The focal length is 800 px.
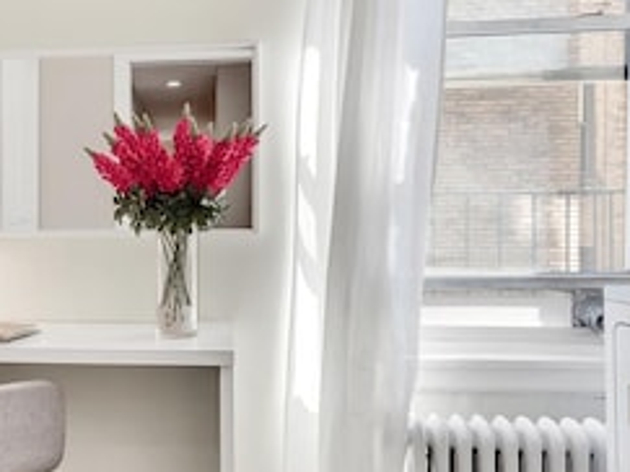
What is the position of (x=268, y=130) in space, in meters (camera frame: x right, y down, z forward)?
(-0.16, -0.33, 2.57)

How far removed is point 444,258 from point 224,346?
2.93ft

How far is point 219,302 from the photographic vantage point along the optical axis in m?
2.58

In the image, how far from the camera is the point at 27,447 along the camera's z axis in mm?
1918

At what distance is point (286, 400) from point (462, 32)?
1.28 m

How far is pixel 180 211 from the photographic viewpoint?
223 centimetres

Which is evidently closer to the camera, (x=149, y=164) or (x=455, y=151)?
(x=149, y=164)

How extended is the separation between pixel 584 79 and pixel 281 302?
3.83 ft

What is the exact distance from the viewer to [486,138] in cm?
272

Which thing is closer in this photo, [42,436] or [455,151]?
[42,436]

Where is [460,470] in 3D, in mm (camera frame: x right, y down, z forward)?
(378, 653, 2416)

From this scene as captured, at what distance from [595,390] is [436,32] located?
3.78 feet

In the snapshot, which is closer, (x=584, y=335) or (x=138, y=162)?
(x=138, y=162)

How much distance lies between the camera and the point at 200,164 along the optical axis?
223cm

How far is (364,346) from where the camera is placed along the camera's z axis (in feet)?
7.82

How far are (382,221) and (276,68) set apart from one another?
0.60 metres

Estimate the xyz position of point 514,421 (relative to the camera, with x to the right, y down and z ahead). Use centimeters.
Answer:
(55, 54, 255)

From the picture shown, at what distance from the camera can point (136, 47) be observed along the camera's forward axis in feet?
8.15

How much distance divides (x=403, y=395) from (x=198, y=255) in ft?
2.42

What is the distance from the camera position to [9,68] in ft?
8.06

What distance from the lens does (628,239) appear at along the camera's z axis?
9.14 feet
